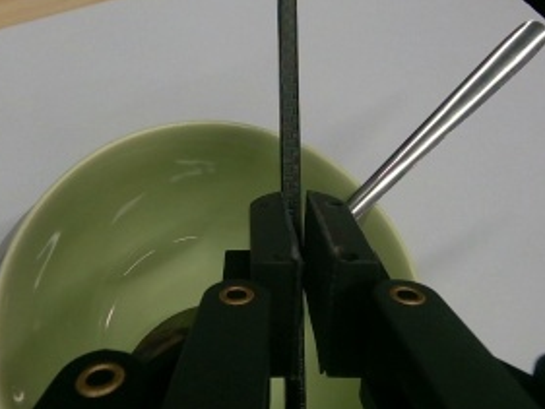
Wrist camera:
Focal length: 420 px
The estimated depth of the silver metal handle at (454, 103) from the camera is 140 millimeters.
The Euclidean distance from the pale green bowl at (109, 249) to the spot at pixel (536, 283) measures 229 millimeters.
The distance separating the silver metal handle at (454, 103) and the spot at pixel (433, 90) is roughly 164 millimeters.
Of the pale green bowl at (109, 249) and the spot at pixel (384, 14), the more distant from the viewpoint is the spot at pixel (384, 14).
